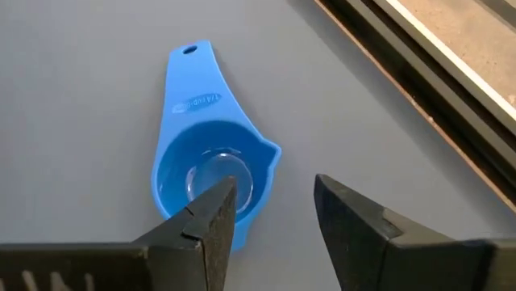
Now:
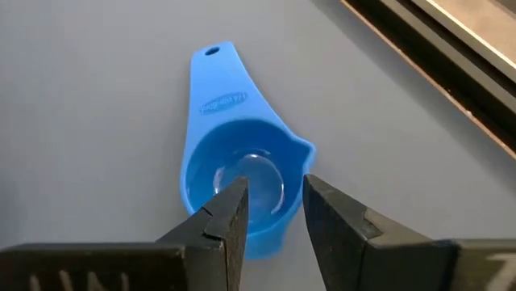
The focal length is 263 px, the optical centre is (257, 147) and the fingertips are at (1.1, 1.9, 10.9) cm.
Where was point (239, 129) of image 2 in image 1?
[211, 130]
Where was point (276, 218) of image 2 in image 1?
[241, 217]
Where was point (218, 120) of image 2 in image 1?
[191, 121]
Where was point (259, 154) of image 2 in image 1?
[229, 153]
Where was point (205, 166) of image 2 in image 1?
[178, 165]
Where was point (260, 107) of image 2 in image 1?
[231, 108]
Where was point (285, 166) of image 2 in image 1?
[253, 165]
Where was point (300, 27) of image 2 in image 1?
[276, 28]
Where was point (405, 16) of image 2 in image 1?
[376, 24]
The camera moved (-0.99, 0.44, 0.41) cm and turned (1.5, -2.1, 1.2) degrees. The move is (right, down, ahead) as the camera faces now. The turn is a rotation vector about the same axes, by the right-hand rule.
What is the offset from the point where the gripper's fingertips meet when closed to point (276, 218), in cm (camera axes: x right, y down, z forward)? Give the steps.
Match in image 1: (241, 217)
Lens distortion: small
With the camera's turn undone = (241, 217) rotated by (-1.5, 2.1, -1.2) degrees = (252, 225)
Shift in x = 252 - 276 = -24 px
Pixels from centre = 252 - 257 = -5 px
Depth = (focal length · move right - pixels from centre · move ahead) / shift = (263 · (-0.99) - (-5) · 0.41) / (-24) = (-260.37 - (-2.05)) / (-24) = -258.32 / (-24) = 10.8 cm
Right of the camera = (x - centre x) · depth / focal length = (276 - 257) · 10.8 / 263 = 0.8 cm
Down from the camera = (y - centre y) · depth / focal length = (218 - 147) · 10.8 / 263 = 2.9 cm
Offset = (right, down, depth) - fingertips = (0.8, 2.9, 10.8) - (1.1, 1.9, 10.9) = (-0.3, 1.0, -0.1) cm
If I closed now, would that point be between the fingertips? yes
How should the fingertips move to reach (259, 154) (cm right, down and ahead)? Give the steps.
Match in image 1: (229, 153)
Lens distortion: small
With the camera's turn undone = (229, 153) rotated by (-1.5, 2.1, -1.2) degrees = (239, 160)
Shift in x = 239 - 259 = -20 px
Pixels from centre = 239 - 257 = -18 px
Depth = (focal length · move right - pixels from centre · move ahead) / shift = (263 · (-0.99) - (-18) · 0.41) / (-20) = (-260.37 - (-7.38)) / (-20) = -252.99 / (-20) = 12.6 cm
Right of the camera = (x - centre x) · depth / focal length = (259 - 257) · 12.6 / 263 = 0.1 cm
Down from the camera = (y - centre y) · depth / focal length = (154 - 147) · 12.6 / 263 = 0.3 cm
Offset = (right, down, depth) - fingertips = (0.1, 0.3, 12.6) - (1.1, 1.9, 10.9) = (-1.0, -1.6, 1.7) cm
If I closed now, would that point be between the fingertips? no
